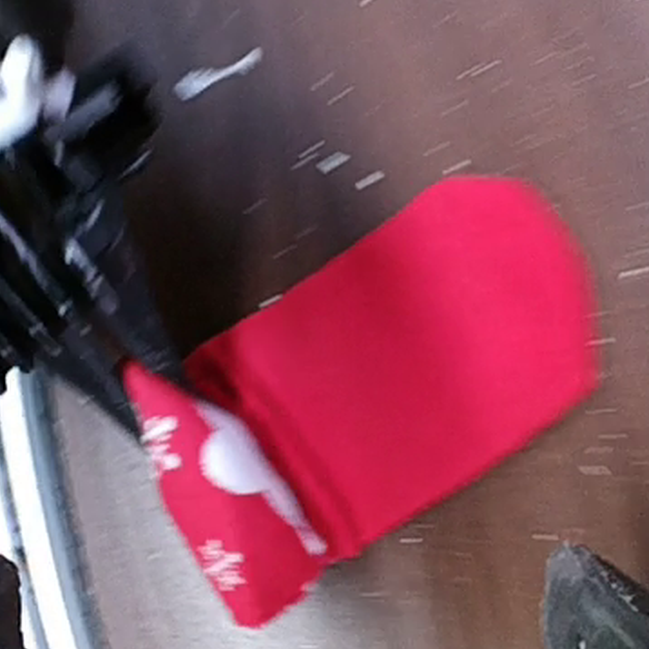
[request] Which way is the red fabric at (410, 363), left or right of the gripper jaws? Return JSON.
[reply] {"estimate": "right"}
